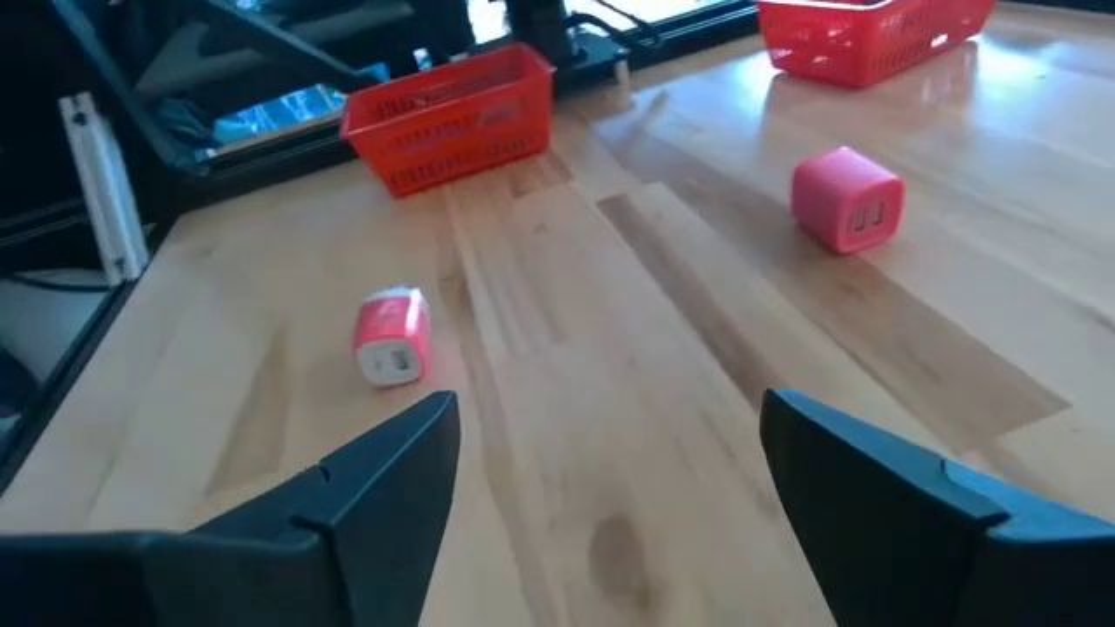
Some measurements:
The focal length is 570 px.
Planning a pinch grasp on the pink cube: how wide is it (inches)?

2.1

